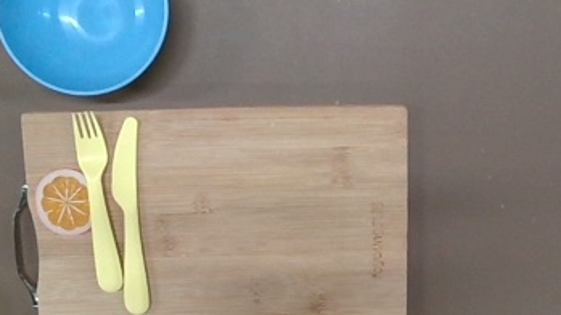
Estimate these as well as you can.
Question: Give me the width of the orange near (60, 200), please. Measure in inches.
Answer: Just about 1.8 in.

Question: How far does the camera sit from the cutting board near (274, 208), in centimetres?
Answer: It's roughly 54.2 cm from the lens.

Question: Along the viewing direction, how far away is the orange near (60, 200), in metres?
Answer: Roughly 0.536 m.

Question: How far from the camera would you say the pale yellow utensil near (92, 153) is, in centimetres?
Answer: Its depth is about 52.8 cm.

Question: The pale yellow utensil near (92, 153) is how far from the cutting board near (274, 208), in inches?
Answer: About 6.3 in.

